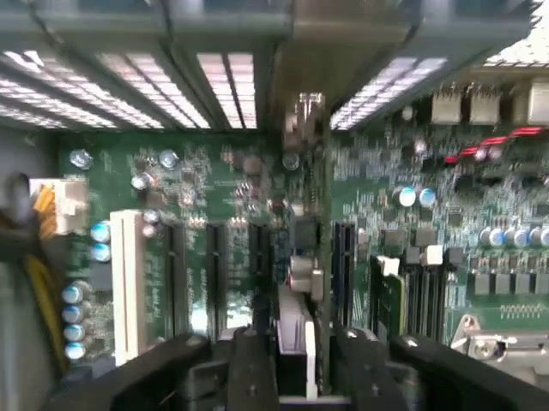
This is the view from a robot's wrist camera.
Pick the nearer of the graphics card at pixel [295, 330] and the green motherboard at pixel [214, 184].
The closer one is the graphics card.
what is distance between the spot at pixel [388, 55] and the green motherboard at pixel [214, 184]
Around 11.0 cm.
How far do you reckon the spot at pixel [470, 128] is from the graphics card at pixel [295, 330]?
Just about 13.0 cm.
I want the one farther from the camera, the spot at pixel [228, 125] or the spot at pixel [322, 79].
the spot at pixel [228, 125]
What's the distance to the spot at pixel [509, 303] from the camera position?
Depth: 17.1 cm.
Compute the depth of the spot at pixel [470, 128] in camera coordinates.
16.4 cm.
